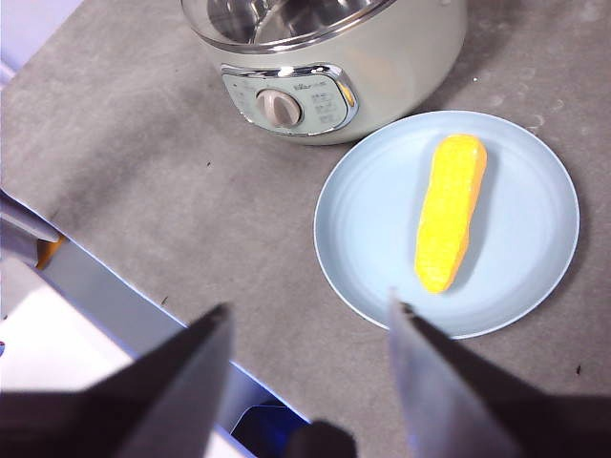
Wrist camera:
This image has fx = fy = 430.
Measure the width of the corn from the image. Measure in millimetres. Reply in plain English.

The breadth of the corn is about 35 millimeters.

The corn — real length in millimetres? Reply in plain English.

The length of the corn is about 128 millimeters.

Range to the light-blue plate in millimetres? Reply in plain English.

The light-blue plate lies at roughly 333 millimeters from the camera.

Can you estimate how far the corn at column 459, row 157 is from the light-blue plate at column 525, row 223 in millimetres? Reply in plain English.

Measured point to point, the light-blue plate at column 525, row 223 and the corn at column 459, row 157 are 71 millimeters apart.

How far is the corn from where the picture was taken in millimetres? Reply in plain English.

From the lens, the corn is about 335 millimeters away.

